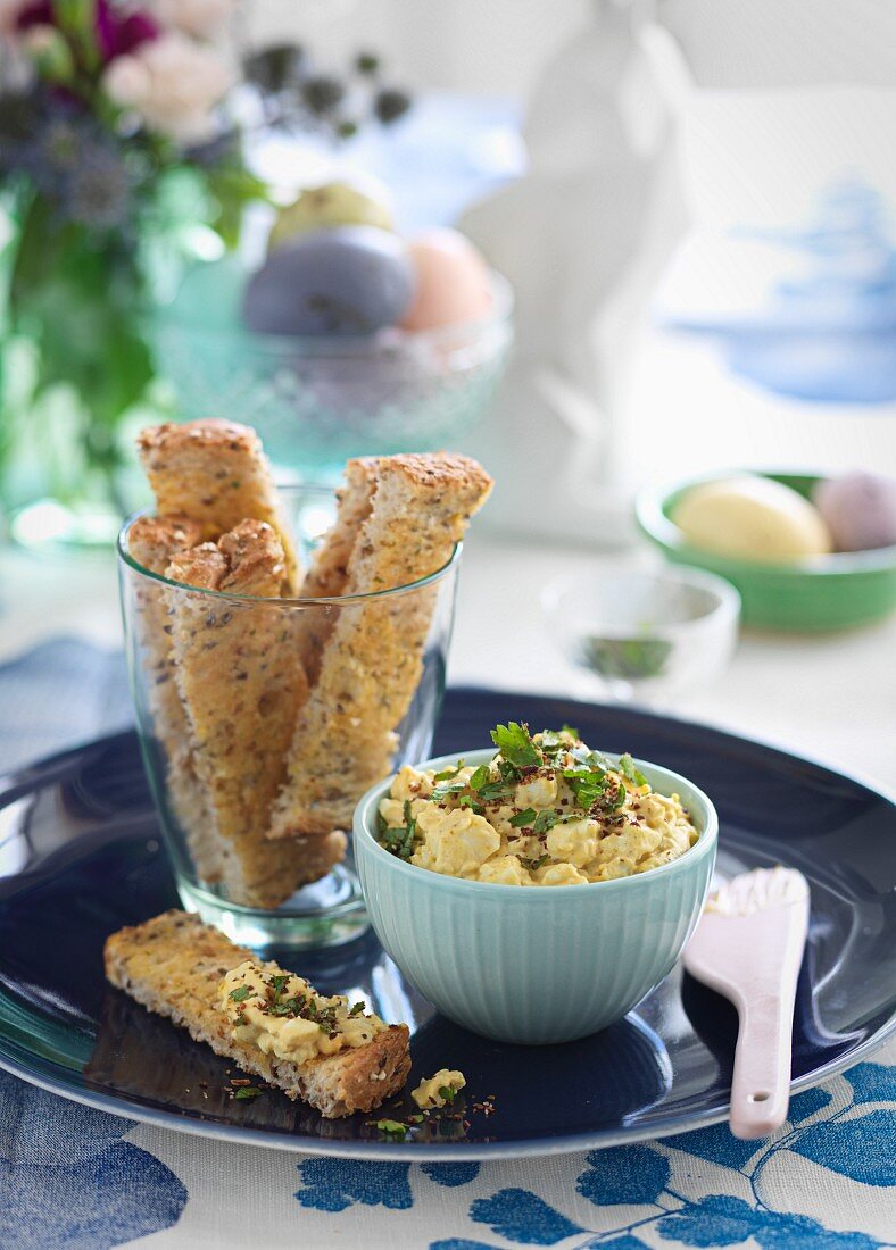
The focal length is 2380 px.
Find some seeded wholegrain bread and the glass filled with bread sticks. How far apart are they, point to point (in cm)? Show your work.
Seeded wholegrain bread: at (243, 708), depth: about 57.2 cm
Glass filled with bread sticks: at (283, 664), depth: about 57.2 cm
Difference across the image: about 1.4 cm
Depth difference = 57.2 - 57.2 = 0.0 cm
Total distance = sqrt(difference across the image^2 + depth difference^2) = sqrt(1.4^2 + 0.0^2) = 1.4 cm
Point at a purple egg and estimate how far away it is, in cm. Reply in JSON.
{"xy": [332, 284], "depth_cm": 83.1}
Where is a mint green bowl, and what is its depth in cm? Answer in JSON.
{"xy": [534, 930], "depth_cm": 52.3}
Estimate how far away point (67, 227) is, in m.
0.898
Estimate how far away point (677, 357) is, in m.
1.125
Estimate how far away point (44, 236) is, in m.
0.900
